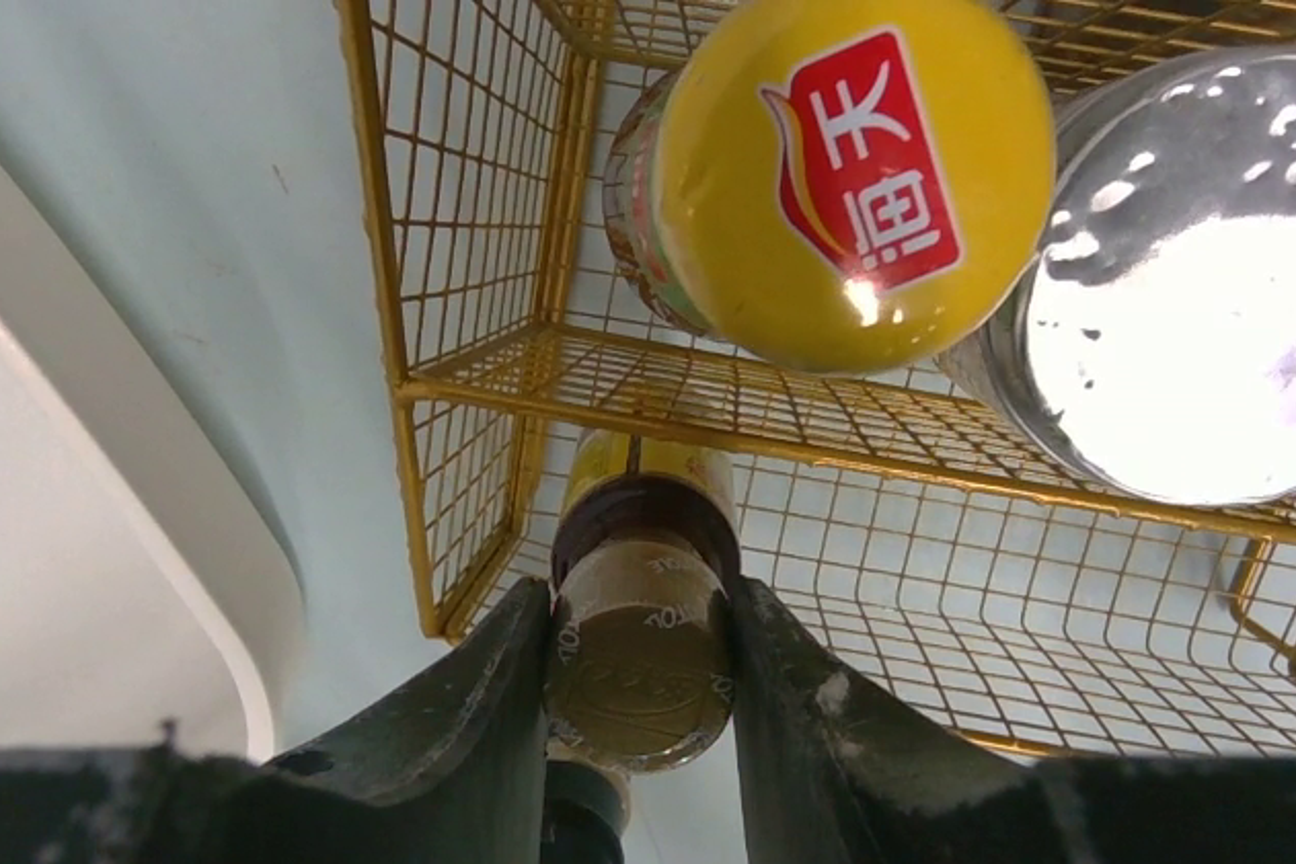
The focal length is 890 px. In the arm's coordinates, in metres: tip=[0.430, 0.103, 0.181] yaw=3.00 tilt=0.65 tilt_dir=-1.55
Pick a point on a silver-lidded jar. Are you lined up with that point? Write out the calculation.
Silver-lidded jar: at (1247, 247)
Where the gripper would land if lowered vertically: (643, 597)
Offset right in the picture ≈ 0.076 m
Offset up in the picture ≈ 0.056 m
Picture right, in the arm's axes = (cos(yaw), sin(yaw)) = (cos(3.00), sin(3.00)) = (-0.990, 0.141)
Picture up, in the arm's axes = (-sin(yaw), cos(yaw)) = (-0.141, -0.990)
Move = offset right × picture right + offset up × picture up = 0.076 × (-0.990, 0.141) + 0.056 × (-0.141, -0.990) = (-0.083, -0.045) m
Target = tip + move = (0.430, 0.103) + (-0.083, -0.045) = (0.347, 0.058) m
Distance to move = √((-0.083)² + (-0.045)²) = 0.094 m
Lined up (within 0.02 m)? 0.094 ≥ 0.02, so no
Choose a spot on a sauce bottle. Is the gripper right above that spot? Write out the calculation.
Sauce bottle: at (641, 637)
Where the gripper would land if lowered vertically: (643, 597)
Offset right in the picture ≈ 0.003 m
Offset up in the picture ≈ 0.005 m, ignoring height (the point only appears below the landing spot because of the viewpoint)
Picture right, in the arm's axes = (cos(yaw), sin(yaw)) = (cos(3.00), sin(3.00)) = (-0.990, 0.141)
Picture up, in the arm's axes = (-sin(yaw), cos(yaw)) = (-0.141, -0.990)
Move = offset right × picture right + offset up × picture up = 0.003 × (-0.990, 0.141) + 0.005 × (-0.141, -0.990) = (-0.004, -0.005) m
Target = tip + move = (0.430, 0.103) + (-0.004, -0.005) = (0.426, 0.098) m
Distance to move = √((-0.004)² + (-0.005)²) = 0.006 m
Lined up (within 0.02 m)? 0.006 < 0.02, so yes
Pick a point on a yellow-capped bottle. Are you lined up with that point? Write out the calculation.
Yellow-capped bottle: at (857, 175)
Where the gripper would land if lowered vertically: (643, 597)
Offset right in the picture ≈ 0.025 m
Offset up in the picture ≈ 0.061 m
Picture right, in the arm's axes = (cos(yaw), sin(yaw)) = (cos(3.00), sin(3.00)) = (-0.990, 0.141)
Picture up, in the arm's axes = (-sin(yaw), cos(yaw)) = (-0.141, -0.990)
Move = offset right × picture right + offset up × picture up = 0.025 × (-0.990, 0.141) + 0.061 × (-0.141, -0.990) = (-0.033, -0.057) m
Target = tip + move = (0.430, 0.103) + (-0.033, -0.057) = (0.397, 0.046) m
Distance to move = √((-0.033)² + (-0.057)²) = 0.066 m
Lined up (within 0.02 m)? 0.066 ≥ 0.02, so no
